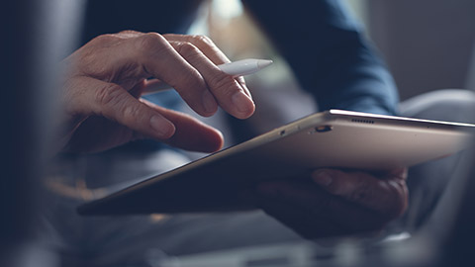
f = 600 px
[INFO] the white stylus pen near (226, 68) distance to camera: 43.6cm.
